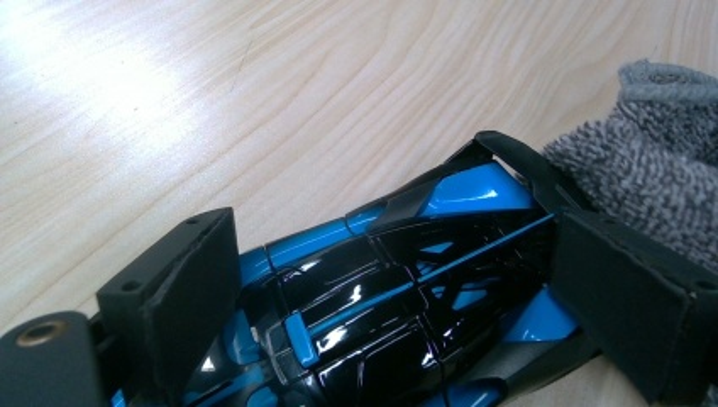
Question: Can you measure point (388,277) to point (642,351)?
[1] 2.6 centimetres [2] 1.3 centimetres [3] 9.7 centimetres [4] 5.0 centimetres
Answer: 4

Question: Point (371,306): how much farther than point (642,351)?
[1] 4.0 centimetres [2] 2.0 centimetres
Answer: 2

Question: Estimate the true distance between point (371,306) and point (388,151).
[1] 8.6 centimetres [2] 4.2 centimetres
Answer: 1

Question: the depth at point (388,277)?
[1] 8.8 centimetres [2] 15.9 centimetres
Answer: 1

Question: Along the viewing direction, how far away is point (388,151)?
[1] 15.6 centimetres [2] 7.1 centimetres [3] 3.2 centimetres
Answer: 1

